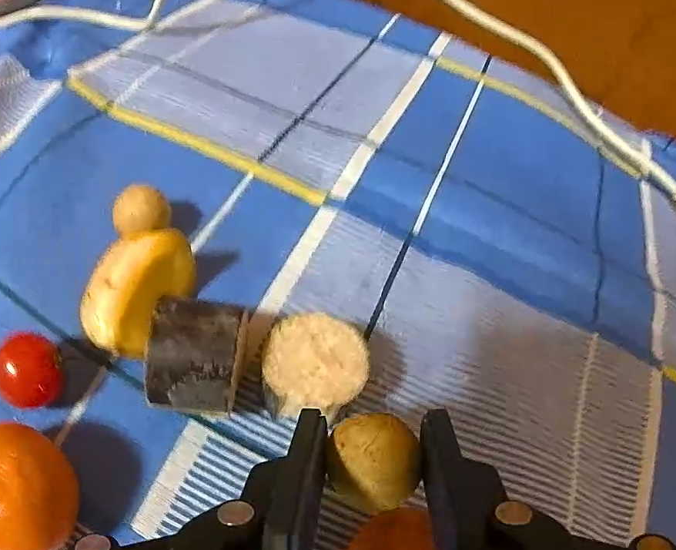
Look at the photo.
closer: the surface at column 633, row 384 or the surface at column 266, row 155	the surface at column 633, row 384
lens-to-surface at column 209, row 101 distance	0.231 m
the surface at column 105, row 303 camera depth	0.140 m
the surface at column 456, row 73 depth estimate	0.283 m
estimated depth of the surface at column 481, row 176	0.233 m
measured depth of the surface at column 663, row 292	0.212 m
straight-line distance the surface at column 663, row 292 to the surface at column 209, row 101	0.263 m
